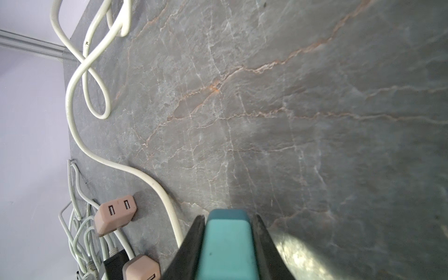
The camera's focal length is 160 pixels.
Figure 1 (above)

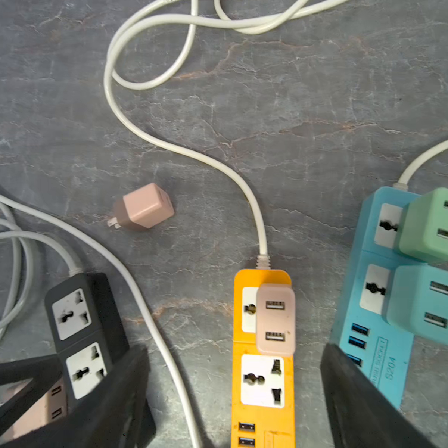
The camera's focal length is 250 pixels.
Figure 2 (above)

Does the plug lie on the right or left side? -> right
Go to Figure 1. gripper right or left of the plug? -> right
